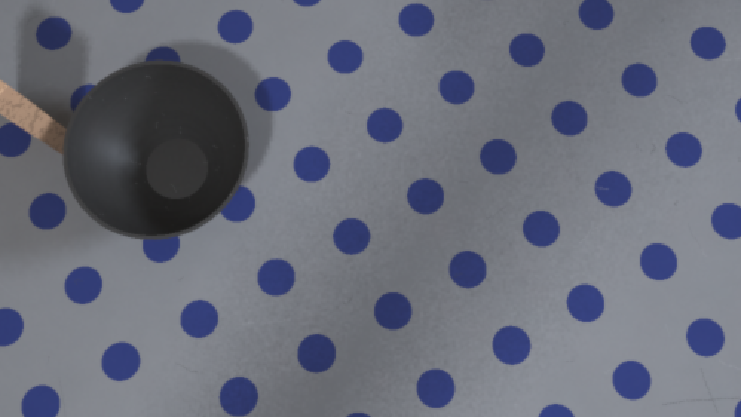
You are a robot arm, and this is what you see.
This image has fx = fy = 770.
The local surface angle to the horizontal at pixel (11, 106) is 90°.
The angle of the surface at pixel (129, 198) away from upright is 38°.
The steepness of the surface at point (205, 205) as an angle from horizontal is 56°.
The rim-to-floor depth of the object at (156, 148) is 4.5 cm.
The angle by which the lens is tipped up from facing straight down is 11°.
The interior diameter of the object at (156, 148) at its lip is 9.8 cm.
